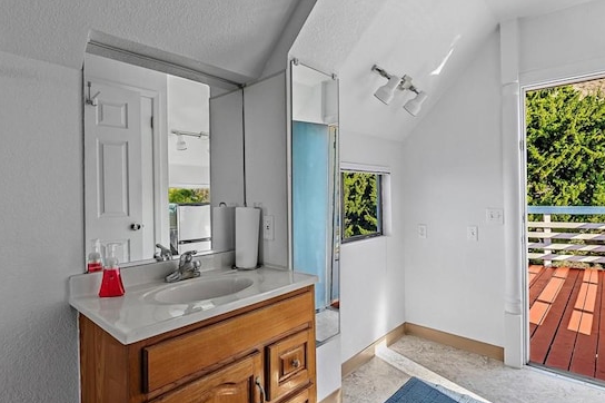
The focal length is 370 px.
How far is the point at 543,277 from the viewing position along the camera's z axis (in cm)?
373

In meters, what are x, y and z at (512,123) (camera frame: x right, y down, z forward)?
(1.42, -0.54, 2.54)

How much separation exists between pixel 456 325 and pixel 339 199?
5.20 ft

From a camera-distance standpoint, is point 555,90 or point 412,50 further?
point 555,90

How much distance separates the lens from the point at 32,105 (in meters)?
1.21

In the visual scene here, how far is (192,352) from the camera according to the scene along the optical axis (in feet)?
3.79

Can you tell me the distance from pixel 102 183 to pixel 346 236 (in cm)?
166

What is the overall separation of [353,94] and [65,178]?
5.21 ft

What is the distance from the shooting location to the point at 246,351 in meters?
1.32

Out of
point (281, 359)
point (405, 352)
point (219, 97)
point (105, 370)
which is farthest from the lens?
point (405, 352)

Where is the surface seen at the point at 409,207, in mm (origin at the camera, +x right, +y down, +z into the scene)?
(884, 48, 3090)

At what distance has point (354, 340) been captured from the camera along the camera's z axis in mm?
2546

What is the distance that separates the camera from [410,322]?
3.13m

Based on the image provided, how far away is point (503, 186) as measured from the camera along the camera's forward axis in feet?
8.59

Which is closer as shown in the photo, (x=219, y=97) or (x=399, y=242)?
(x=219, y=97)

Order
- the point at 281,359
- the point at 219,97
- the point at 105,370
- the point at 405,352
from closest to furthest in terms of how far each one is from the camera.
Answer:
the point at 105,370 < the point at 281,359 < the point at 219,97 < the point at 405,352

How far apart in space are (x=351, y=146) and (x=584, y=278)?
2.76 meters

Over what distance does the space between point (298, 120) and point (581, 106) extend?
2.61 m

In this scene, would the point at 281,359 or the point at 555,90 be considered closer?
the point at 281,359

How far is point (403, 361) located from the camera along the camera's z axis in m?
2.67

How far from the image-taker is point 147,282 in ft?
5.08

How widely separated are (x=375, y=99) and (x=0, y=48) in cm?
189

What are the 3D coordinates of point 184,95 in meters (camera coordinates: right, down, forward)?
(-0.56, -0.50, 1.73)
